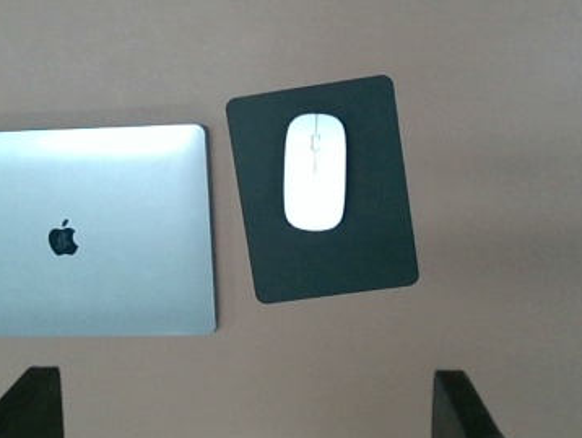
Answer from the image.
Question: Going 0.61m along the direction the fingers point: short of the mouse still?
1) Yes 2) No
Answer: 2)

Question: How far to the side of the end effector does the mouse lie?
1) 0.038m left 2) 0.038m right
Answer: 2)

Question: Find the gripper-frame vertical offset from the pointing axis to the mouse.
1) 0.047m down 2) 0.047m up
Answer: 2)

